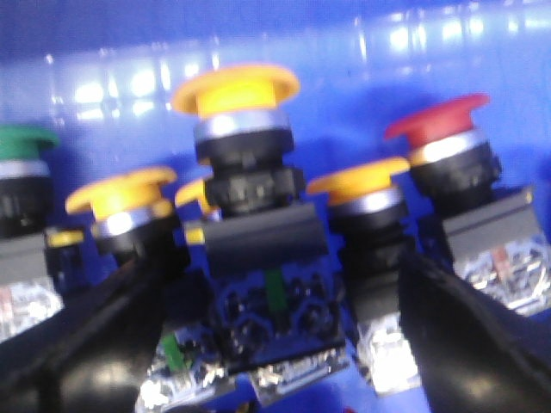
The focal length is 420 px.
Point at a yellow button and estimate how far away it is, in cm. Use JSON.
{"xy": [345, 185], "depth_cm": 14.4}
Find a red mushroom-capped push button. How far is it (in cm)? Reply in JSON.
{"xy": [446, 120], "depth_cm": 14.6}
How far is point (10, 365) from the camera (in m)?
0.06
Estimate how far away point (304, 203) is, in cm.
11.6
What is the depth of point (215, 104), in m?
0.12
